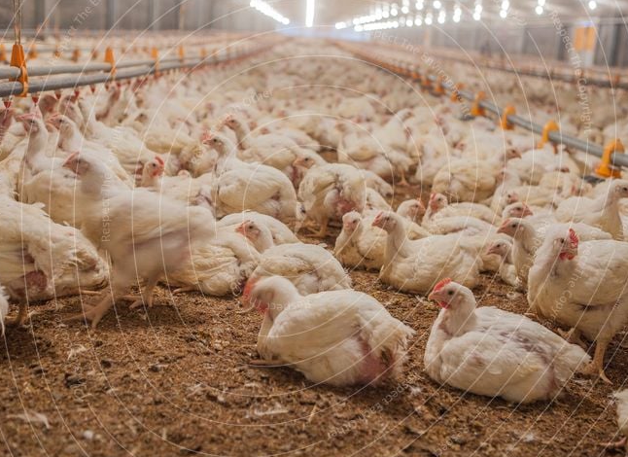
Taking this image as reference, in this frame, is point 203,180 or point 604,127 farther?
point 604,127

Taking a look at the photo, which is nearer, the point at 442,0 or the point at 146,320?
the point at 146,320

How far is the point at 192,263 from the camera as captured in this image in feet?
10.3

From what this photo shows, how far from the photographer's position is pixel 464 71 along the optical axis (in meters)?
16.8

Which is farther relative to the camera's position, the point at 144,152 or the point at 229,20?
the point at 229,20

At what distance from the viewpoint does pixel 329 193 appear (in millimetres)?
4235

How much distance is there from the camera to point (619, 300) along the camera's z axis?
8.92 feet

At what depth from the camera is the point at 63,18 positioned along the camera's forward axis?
1414 cm

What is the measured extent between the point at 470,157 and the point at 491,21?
24.4 metres

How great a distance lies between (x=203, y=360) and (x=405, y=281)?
51.1 inches

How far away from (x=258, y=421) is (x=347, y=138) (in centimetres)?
446

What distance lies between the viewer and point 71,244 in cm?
254

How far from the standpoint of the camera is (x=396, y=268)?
3416 mm

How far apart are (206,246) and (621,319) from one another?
2.01 meters

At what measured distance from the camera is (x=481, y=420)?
2304 mm

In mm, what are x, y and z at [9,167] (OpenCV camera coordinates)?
(-1793, -357, 3575)

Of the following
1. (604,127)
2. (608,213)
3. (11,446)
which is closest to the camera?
(11,446)

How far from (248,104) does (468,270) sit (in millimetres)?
4937

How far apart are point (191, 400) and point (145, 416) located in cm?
19

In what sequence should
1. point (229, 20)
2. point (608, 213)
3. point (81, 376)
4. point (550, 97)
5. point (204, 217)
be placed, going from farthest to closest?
point (229, 20) > point (550, 97) > point (608, 213) > point (204, 217) > point (81, 376)

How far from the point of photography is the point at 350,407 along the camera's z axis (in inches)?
90.4

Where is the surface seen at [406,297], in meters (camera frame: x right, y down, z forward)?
(0.51, 0.38, 3.36)

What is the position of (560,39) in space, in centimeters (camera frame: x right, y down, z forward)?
(1050, -806, 2634)
